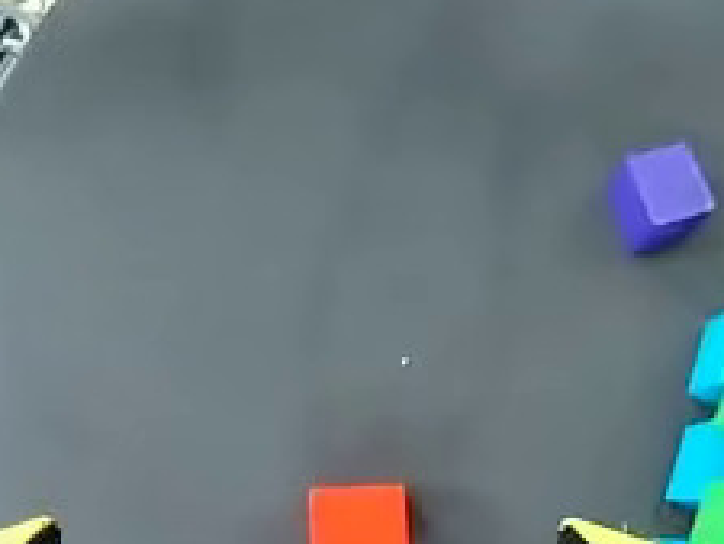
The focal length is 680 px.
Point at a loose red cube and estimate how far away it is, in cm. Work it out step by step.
Position in the image: (362, 532)
Edges: (307, 534), (410, 534)
Apparent size = 410 - 307 = 103 px
Physical size ≈ 3.2 cm
Depth = focal length × physical size / apparent size = 680 × 3.2 / 103 = 21.1 cm
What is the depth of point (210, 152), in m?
0.276
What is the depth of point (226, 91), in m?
0.285
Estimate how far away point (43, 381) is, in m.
0.252
